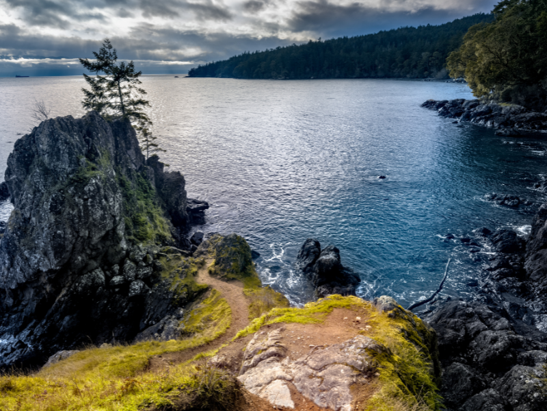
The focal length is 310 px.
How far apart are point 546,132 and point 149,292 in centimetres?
9975

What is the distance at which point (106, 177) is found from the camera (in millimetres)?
33110

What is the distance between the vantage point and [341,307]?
58.0ft

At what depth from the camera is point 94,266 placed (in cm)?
3018

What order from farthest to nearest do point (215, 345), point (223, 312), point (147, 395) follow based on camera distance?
point (223, 312)
point (215, 345)
point (147, 395)

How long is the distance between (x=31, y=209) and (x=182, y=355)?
23086 millimetres

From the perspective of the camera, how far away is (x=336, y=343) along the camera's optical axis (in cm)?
1367

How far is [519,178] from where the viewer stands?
56530mm

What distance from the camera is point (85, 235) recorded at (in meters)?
29.7

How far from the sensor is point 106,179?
3296 cm

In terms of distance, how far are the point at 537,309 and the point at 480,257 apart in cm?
857

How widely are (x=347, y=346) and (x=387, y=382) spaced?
86.0 inches

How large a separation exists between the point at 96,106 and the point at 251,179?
101 feet

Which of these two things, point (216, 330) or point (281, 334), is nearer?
point (281, 334)

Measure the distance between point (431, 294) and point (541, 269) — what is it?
1122 cm

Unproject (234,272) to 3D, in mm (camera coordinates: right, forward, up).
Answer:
(-4069, 31987, -6874)

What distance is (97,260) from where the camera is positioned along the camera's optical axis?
30.4 meters

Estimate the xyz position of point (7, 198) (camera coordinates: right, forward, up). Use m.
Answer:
(-51.49, 59.22, 1.39)

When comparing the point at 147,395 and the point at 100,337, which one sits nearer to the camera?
the point at 147,395

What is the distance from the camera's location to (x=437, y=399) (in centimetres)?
1230

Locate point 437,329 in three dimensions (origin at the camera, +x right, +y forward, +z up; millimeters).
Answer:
(11647, 22382, -8836)

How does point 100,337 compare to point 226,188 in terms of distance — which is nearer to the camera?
point 100,337

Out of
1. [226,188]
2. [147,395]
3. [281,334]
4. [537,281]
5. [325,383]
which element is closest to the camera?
[147,395]
